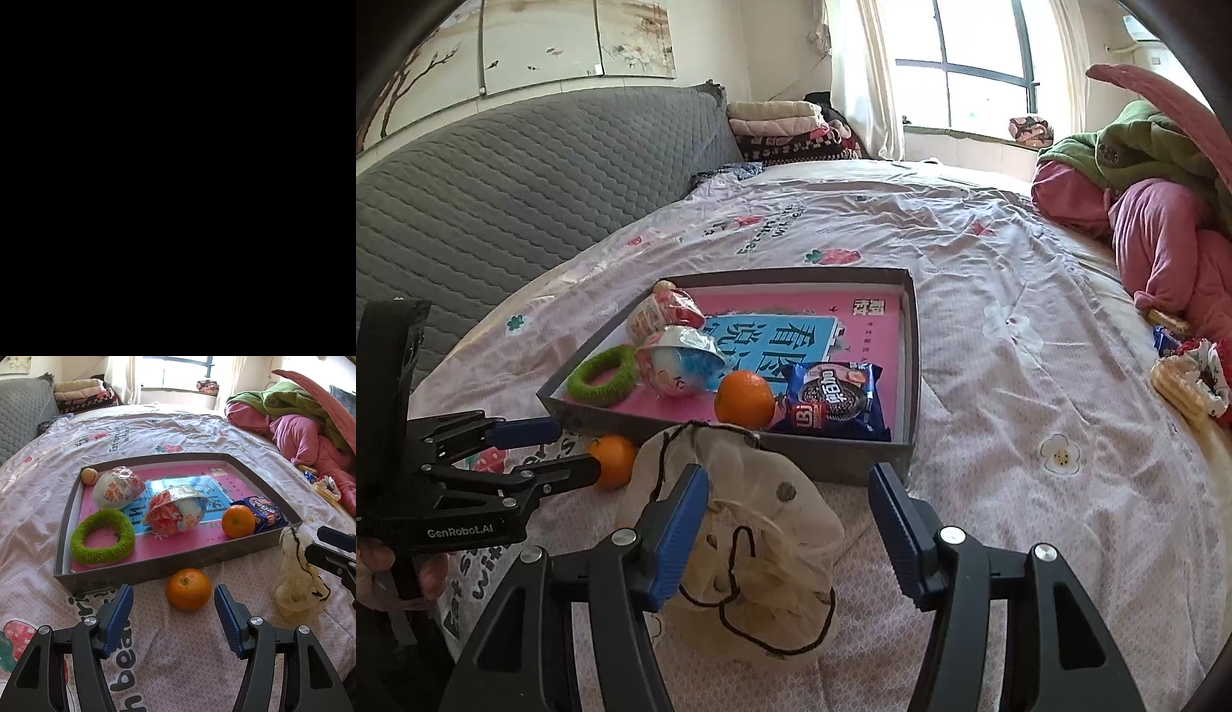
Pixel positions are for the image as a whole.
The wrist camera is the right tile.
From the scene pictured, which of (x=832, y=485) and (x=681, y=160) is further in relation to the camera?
(x=681, y=160)

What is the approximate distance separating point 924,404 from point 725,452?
147 mm

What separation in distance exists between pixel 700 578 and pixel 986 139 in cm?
303.0

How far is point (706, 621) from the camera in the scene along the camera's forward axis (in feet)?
0.342

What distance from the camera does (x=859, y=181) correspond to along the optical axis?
0.734 m

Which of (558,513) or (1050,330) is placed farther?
(1050,330)

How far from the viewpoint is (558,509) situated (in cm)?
18.0

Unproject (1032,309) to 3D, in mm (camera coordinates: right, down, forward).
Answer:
(261, -79, 290)

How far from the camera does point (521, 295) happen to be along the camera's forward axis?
555mm

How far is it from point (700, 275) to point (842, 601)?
366 millimetres

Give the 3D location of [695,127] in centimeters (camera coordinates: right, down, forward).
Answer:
(-44.3, -117.6, 117.1)

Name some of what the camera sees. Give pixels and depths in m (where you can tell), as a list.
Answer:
- biscuit packet (832,397): 0.188 m
- tray (915,350): 0.217 m
- cream mesh drawstring bag (749,526)
- grey quilted headboard (520,180)

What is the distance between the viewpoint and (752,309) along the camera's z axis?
0.344 m

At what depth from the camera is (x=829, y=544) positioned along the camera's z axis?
11.4cm

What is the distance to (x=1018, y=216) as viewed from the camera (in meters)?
0.481

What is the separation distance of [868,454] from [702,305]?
0.282 meters

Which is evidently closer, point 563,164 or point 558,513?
point 558,513

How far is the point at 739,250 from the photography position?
19.62 inches
